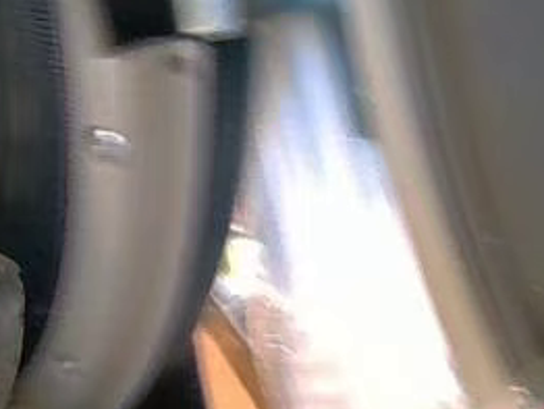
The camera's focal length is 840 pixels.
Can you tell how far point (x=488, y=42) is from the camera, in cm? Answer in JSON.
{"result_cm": 17.9}

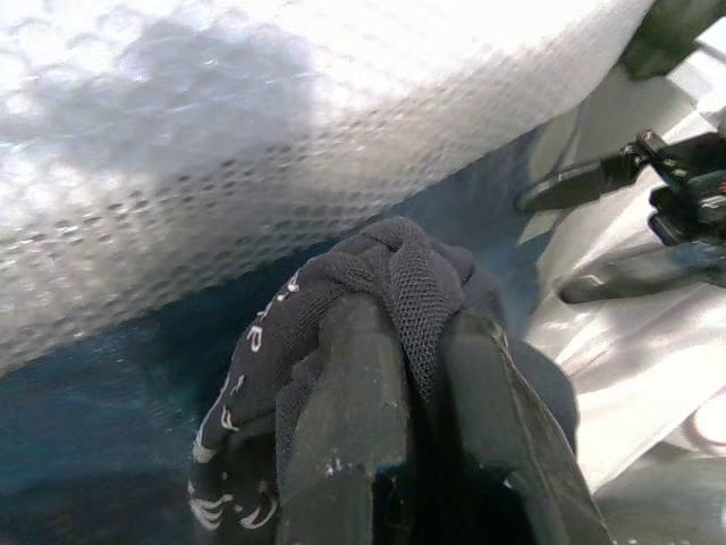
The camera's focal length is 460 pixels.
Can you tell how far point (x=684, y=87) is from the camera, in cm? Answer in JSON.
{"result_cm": 22.0}

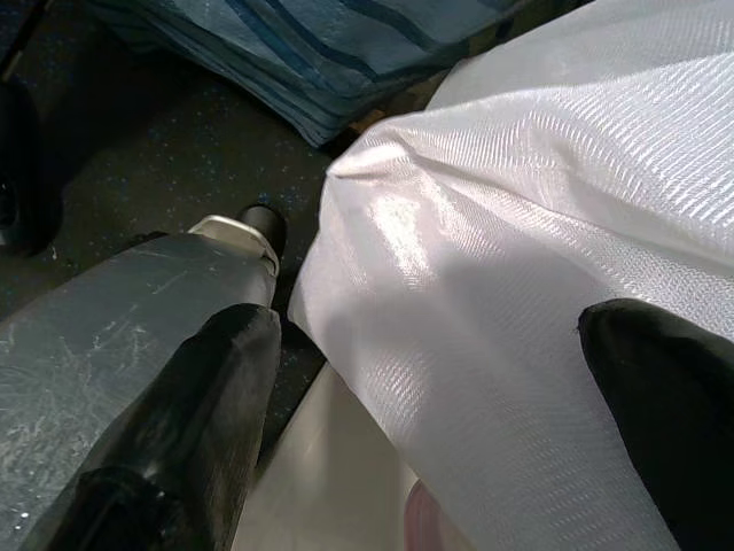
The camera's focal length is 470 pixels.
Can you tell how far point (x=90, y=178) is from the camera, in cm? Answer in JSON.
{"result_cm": 55.8}

